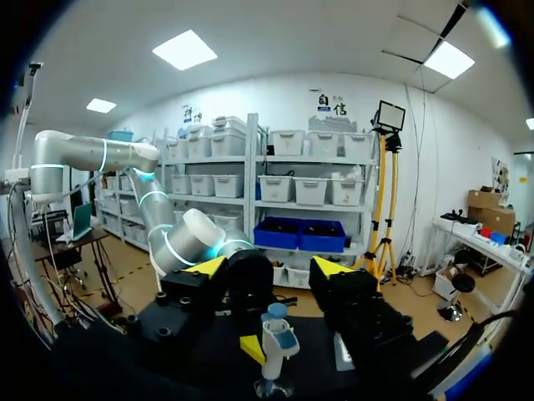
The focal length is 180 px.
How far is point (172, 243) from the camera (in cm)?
31.9
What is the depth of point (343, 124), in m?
1.874
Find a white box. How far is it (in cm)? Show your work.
Pixel: (310, 188)
Endpoints: (296, 190), (325, 190)
Size in the image = 325 - 296 = 29 px
Actual size: about 24.6 cm
Distance from the camera = focal length * actual size / size in the image = 180 * 24.6 / 29 = 152.7 cm
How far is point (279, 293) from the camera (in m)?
1.631
